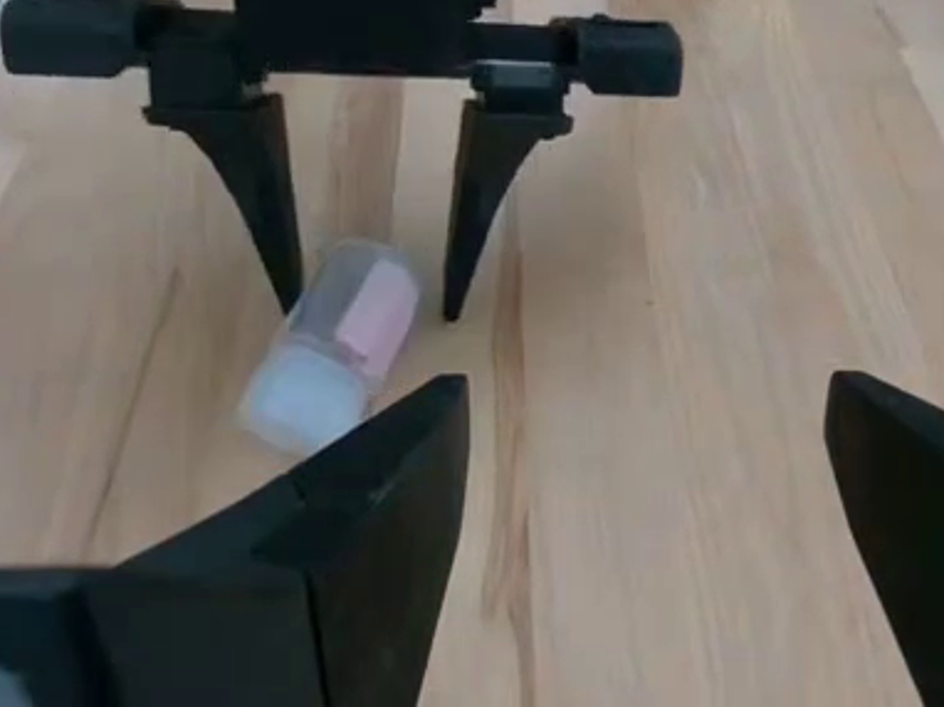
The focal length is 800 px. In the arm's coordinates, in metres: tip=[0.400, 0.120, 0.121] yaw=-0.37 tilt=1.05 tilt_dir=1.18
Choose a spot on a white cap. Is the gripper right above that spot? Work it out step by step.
White cap: at (305, 406)
Going straight down, the gripper lands at: (585, 650)
Offset right in the image ≈ -0.083 m
Offset up in the image ≈ 0.061 m
Image right, in the arm's axes = (cos(yaw), sin(yaw)) = (cos(-0.37), sin(-0.37)) = (0.932, -0.362)
Image up, in the arm's axes = (-sin(yaw), cos(yaw)) = (0.362, 0.932)
Move = offset right × image right + offset up × image up = -0.083 × (0.932, -0.362) + 0.061 × (0.362, 0.932) = (-0.055, 0.087) m
New position = tip + move = (0.400, 0.120) + (-0.055, 0.087) = (0.345, 0.207) m
Length of the move = √((-0.055)² + 0.087²) = 0.103 m
Lined up (within 0.02 m)? 0.103 ≥ 0.02, so no
